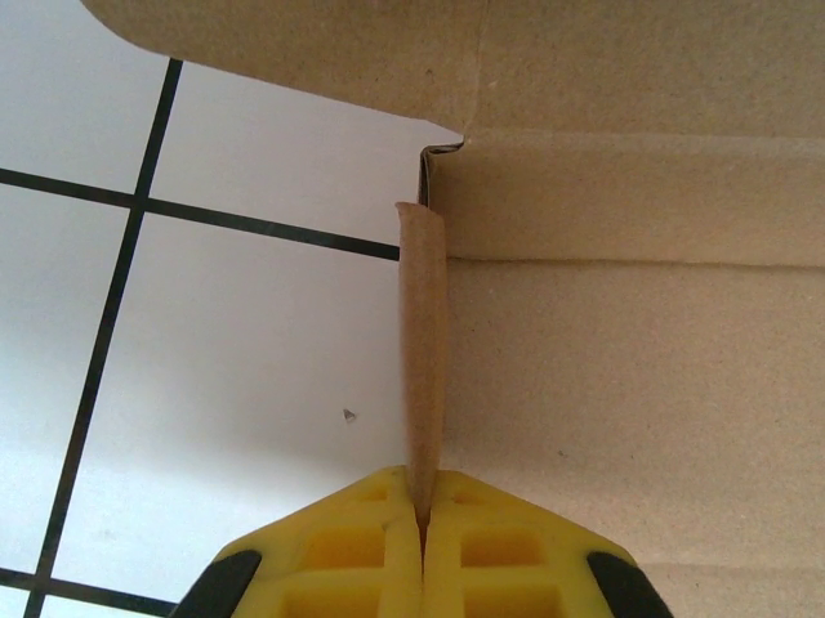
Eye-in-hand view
| the cardboard at column 628, row 198 distance from fingertips (inches) | 3.4 |
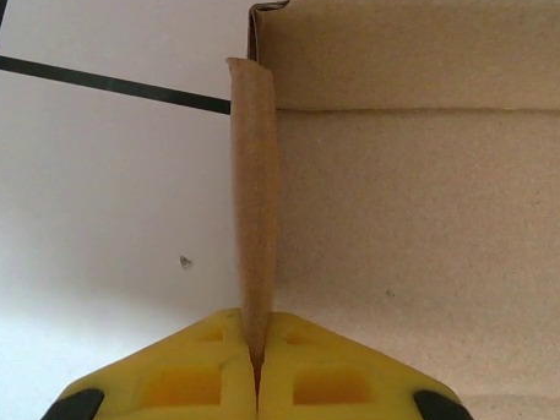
| the cardboard at column 450, row 52 distance from fingertips (inches) | 3.5 |
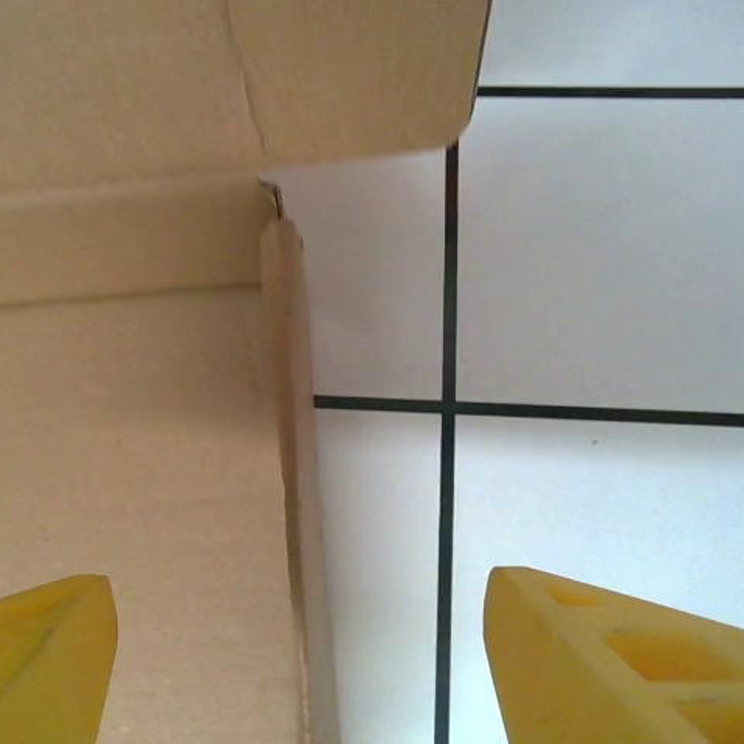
| the box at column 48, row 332 distance from fingertips (inches) | 5.3 |
